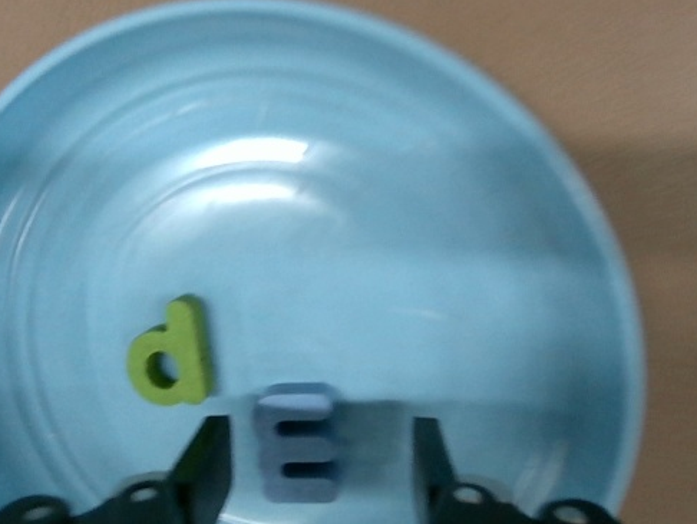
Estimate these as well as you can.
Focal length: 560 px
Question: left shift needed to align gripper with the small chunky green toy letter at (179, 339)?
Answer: Yes

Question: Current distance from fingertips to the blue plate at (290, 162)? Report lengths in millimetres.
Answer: Roughly 89 millimetres

